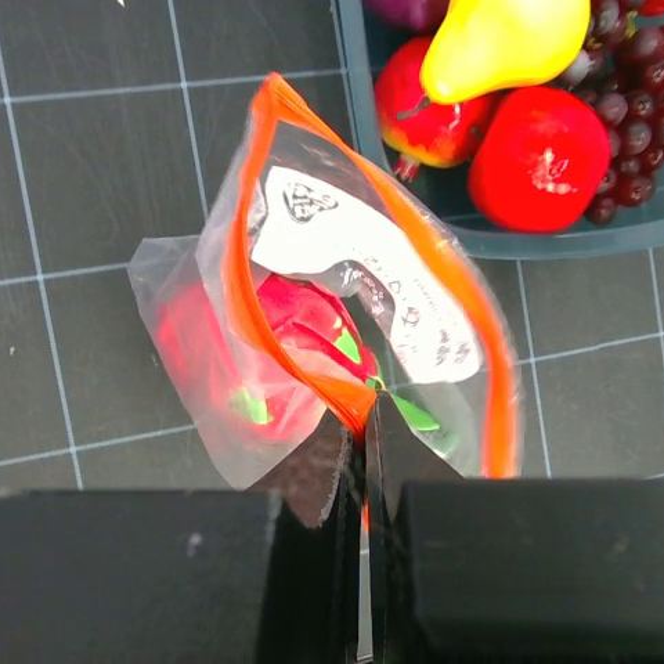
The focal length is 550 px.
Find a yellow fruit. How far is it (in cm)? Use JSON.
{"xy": [493, 44], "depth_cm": 25.9}
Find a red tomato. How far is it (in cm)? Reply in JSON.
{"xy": [538, 166], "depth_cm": 27.9}
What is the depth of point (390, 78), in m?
0.313
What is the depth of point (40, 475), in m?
0.331
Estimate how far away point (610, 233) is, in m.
0.317
